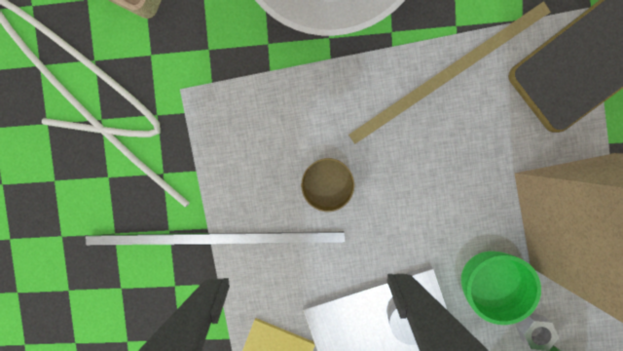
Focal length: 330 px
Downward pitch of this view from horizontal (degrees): 84
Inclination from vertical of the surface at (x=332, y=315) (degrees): 90
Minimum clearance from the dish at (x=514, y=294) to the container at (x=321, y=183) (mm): 118
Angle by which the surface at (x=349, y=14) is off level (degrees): 48
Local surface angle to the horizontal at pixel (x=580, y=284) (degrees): 90
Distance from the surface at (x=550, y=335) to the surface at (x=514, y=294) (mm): 43
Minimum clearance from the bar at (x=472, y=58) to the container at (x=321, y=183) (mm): 19
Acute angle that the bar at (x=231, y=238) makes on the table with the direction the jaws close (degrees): 1
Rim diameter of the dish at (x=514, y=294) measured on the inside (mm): 53
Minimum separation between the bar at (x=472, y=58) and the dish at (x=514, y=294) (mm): 141
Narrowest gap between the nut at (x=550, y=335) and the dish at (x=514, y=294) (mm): 15
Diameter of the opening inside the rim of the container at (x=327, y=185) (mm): 43
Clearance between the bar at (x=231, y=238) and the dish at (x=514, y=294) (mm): 107
